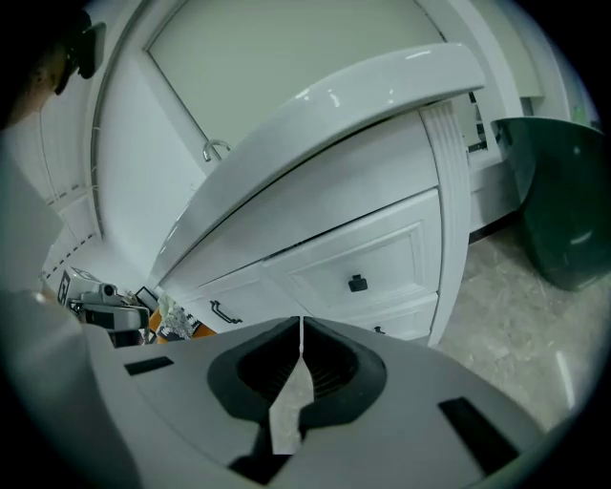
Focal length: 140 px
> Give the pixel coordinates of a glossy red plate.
not in view
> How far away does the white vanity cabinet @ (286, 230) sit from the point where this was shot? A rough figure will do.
205 millimetres
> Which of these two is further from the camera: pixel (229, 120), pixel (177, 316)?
pixel (177, 316)
